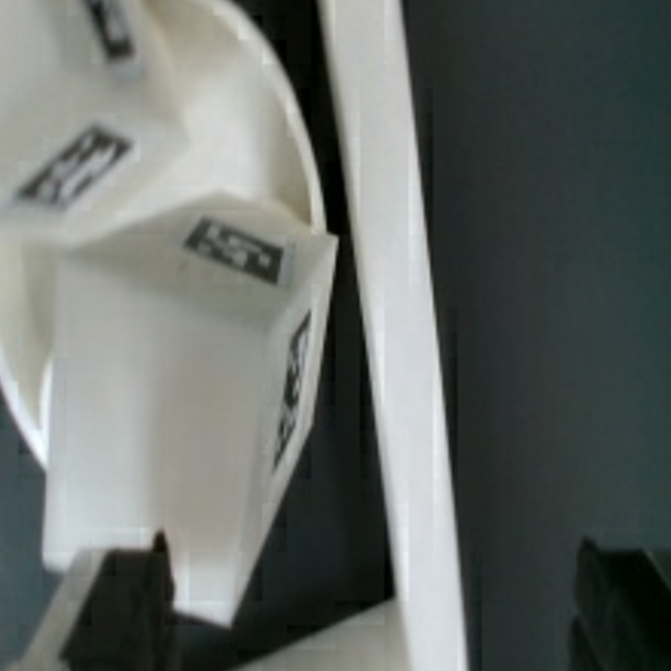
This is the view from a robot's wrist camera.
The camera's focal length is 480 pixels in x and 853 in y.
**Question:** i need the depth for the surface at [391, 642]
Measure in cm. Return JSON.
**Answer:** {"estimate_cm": 19.3}

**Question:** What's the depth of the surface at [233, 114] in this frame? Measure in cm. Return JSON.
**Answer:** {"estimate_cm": 16.0}

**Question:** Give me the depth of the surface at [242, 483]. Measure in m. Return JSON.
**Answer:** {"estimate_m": 0.089}

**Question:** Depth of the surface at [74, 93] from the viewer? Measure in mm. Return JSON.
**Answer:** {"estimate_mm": 86}

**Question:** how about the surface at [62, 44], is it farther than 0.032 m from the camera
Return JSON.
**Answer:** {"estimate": true}

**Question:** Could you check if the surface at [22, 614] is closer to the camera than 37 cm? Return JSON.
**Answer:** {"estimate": true}

